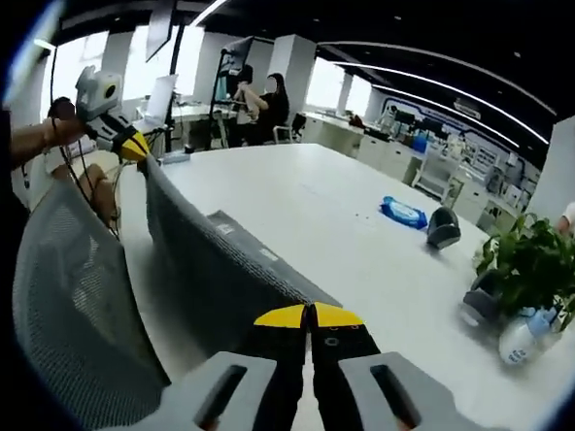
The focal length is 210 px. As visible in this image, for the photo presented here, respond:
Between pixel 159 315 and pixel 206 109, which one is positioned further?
pixel 206 109

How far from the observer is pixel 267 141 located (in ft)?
7.572

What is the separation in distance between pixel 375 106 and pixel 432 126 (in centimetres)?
231.3

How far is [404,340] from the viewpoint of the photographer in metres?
0.260

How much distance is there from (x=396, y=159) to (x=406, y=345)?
2695mm

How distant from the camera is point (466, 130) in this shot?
13.976 ft

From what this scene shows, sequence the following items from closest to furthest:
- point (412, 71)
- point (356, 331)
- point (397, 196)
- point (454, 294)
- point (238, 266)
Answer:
point (356, 331)
point (238, 266)
point (454, 294)
point (397, 196)
point (412, 71)

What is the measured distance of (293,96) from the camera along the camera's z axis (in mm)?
4164

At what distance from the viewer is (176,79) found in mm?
659

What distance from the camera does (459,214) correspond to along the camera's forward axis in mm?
1920

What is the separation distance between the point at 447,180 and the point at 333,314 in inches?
111.70

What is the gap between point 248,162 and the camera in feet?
2.662

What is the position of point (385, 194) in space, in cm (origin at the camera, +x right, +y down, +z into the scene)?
(40.3, -8.7, 78.3)

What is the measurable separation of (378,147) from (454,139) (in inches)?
150.95

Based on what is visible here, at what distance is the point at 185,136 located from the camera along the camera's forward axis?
2.802m

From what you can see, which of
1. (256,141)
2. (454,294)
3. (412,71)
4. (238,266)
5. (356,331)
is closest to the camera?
(356,331)

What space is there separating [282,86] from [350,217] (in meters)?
2.102

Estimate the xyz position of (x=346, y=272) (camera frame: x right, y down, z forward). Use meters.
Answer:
(0.116, 0.114, 0.389)

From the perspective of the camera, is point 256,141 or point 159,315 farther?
point 256,141

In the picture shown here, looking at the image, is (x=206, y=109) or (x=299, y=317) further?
(x=206, y=109)

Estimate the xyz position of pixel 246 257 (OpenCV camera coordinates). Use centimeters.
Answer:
(-3.1, 3.2, 15.2)

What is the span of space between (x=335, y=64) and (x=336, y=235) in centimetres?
640.0

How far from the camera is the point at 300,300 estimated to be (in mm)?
125
